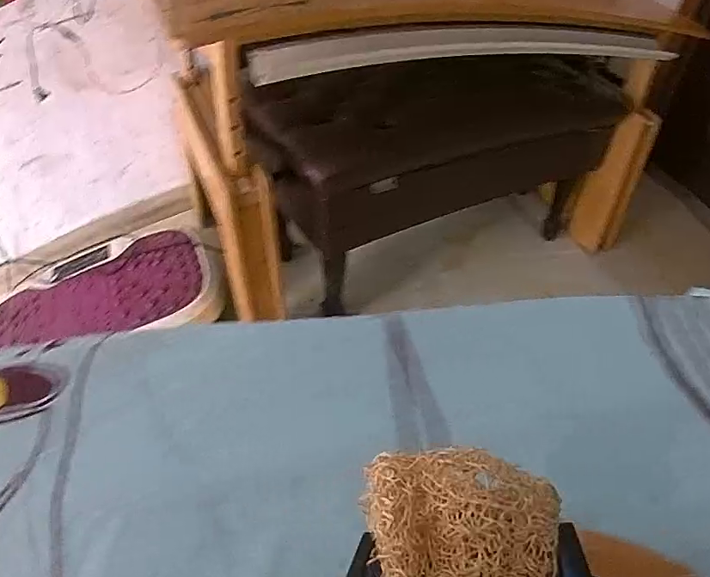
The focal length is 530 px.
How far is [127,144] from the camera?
133.3 centimetres

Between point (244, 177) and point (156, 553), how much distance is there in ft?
2.542

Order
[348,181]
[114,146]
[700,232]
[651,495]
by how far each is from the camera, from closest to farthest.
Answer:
[651,495]
[348,181]
[114,146]
[700,232]

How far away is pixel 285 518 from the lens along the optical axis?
19.0 centimetres

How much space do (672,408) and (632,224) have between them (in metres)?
1.590

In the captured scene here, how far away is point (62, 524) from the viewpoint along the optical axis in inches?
7.33

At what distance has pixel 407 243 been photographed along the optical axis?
1.447 meters

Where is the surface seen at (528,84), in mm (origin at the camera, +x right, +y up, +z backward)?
(376, 501, -1148)

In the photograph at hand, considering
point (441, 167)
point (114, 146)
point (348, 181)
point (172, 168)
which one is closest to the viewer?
point (348, 181)

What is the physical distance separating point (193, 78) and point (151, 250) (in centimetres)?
43.1

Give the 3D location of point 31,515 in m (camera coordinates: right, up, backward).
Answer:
(-0.150, -0.086, -0.188)

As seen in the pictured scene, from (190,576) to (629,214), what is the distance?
180.0 cm

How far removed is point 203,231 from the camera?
1432mm

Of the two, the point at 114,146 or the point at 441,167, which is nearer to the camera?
the point at 441,167

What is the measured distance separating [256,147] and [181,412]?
0.850 m

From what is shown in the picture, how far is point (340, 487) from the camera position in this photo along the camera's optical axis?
198 mm

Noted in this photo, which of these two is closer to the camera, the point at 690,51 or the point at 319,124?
the point at 319,124

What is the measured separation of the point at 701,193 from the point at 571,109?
93.2 centimetres

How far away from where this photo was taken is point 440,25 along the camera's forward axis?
2.752 feet

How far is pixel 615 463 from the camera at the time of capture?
0.203 m

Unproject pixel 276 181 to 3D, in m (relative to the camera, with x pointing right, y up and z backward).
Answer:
(-0.157, 0.212, -1.017)

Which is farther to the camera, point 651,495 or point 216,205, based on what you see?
point 216,205

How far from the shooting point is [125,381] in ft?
0.771
